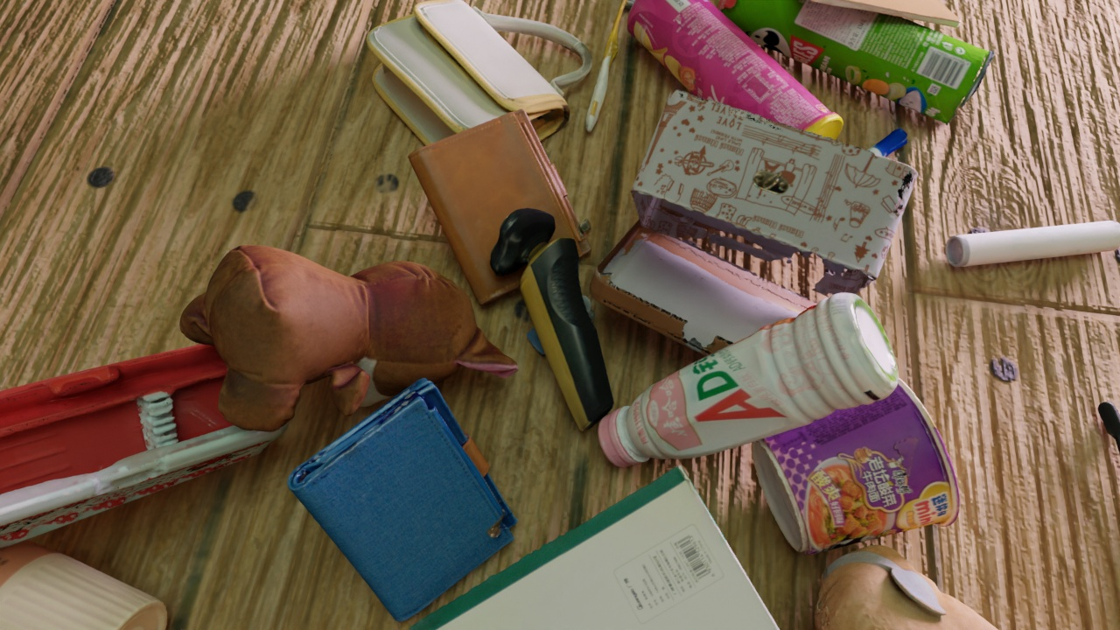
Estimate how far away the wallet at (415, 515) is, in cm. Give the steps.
Edges: (353, 426), (462, 578)
Actual size ≈ 11.9 cm
Size in the image = √((462 − 353)² + (578 − 426)²) = 187 px
Focal length ≈ 800 px
Distance = focal length × actual size ÷ size in the image = 800 × 11.9 ÷ 187 = 50.9 cm
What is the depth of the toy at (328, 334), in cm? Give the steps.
Edges: (179, 321), (516, 368)
Actual size ≈ 23.1 cm
Size in the image = √((516 − 179)² + (368 − 321)²) = 340 px
Distance = focal length × actual size ÷ size in the image = 800 × 23.1 ÷ 340 = 54.4 cm
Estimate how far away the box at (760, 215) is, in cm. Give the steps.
Edges: (797, 130), (702, 354)
Actual size ≈ 17.9 cm
Size in the image = √((797 − 702)² + (354 − 130)²) = 243 px
Distance = focal length × actual size ÷ size in the image = 800 × 17.9 ÷ 243 = 58.9 cm
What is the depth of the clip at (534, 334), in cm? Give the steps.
Edges: (531, 346), (590, 300)
Actual size ≈ 5.8 cm
Size in the image = √((590 − 531)² + (346 − 300)²) = 75 px
Distance = focal length × actual size ÷ size in the image = 800 × 5.8 ÷ 75 = 61.9 cm
